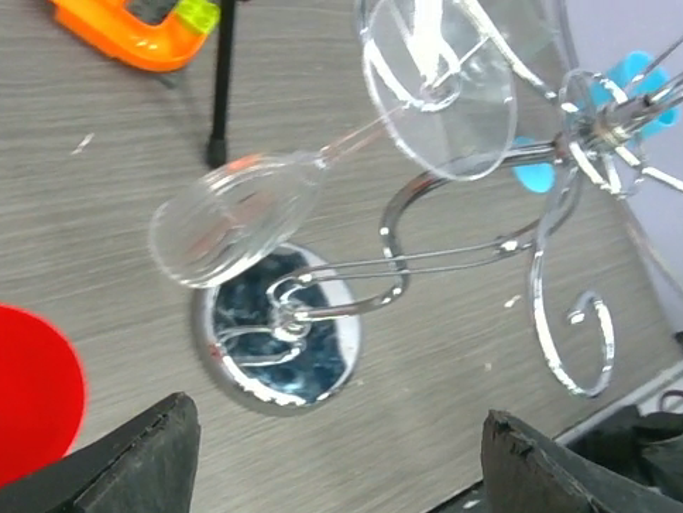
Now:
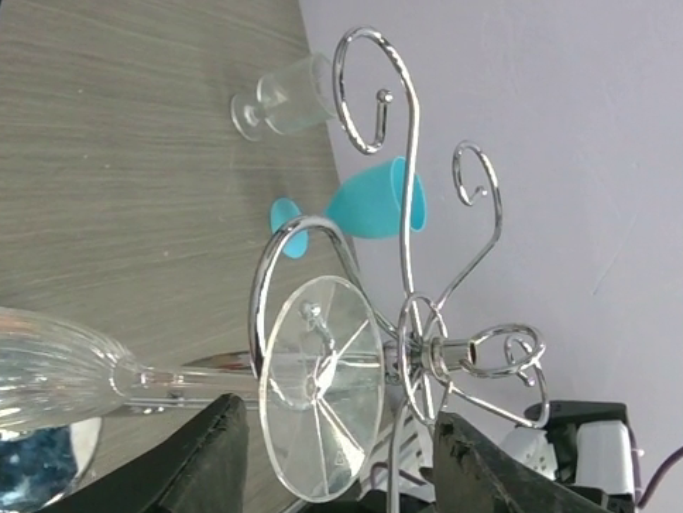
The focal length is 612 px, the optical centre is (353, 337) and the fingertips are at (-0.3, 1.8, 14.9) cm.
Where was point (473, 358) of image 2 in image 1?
[647, 106]
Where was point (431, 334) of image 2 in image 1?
[600, 104]
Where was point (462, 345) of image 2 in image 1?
[634, 100]
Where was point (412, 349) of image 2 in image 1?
[583, 128]
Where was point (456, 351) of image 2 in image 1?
[629, 108]
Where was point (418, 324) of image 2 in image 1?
[581, 96]
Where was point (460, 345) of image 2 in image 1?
[633, 101]
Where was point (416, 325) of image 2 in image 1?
[581, 99]
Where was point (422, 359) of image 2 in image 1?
[595, 131]
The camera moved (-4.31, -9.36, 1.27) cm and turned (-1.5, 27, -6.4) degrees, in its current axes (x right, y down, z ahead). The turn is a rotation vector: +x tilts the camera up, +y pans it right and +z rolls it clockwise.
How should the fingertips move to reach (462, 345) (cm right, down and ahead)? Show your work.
Same point in image 1: (634, 100)
Lens distortion: small
Without the rotation = (634, 100) rotated by (1.5, -27, 6.4) degrees = (352, 120)
Disparity in y = 120 - 345 = -225 px
Pixels from centre = 120 - 337 = -217 px
Depth = (focal length × move down - pixels from centre × move ahead) / disparity = (612 × (-9.36) - (-217) × 1.27) / (-225) = (-5728.32 - (-275.59)) / (-225) = -5452.73 / (-225) = 24.2 cm
Right of the camera = (x - centre x) × depth / focal length = (462 - 353) × 24.2 / 612 = 4.3 cm
Down from the camera = (y - centre y) × depth / focal length = (345 - 337) × 24.2 / 612 = 0.3 cm
Offset = (right, down, depth) - fingertips = (4.3, 0.3, 24.2) - (-0.3, 1.8, 14.9) = (4.6, -1.5, 9.3) cm
Between the fingers? no
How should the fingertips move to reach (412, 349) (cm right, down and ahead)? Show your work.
Same point in image 1: (583, 128)
Lens distortion: small
Without the rotation = (583, 128) rotated by (1.5, -27, 6.4) degrees = (307, 134)
Disparity in y = 134 - 349 = -215 px
Pixels from centre = 134 - 337 = -203 px
Depth = (focal length × move down - pixels from centre × move ahead) / disparity = (612 × (-9.36) - (-203) × 1.27) / (-215) = (-5728.32 - (-257.81)) / (-215) = -5470.51 / (-215) = 25.4 cm
Right of the camera = (x - centre x) × depth / focal length = (412 - 353) × 25.4 / 612 = 2.4 cm
Down from the camera = (y - centre y) × depth / focal length = (349 - 337) × 25.4 / 612 = 0.5 cm
Offset = (right, down, depth) - fingertips = (2.4, 0.5, 25.4) - (-0.3, 1.8, 14.9) = (2.7, -1.3, 10.5) cm
Between the fingers? no
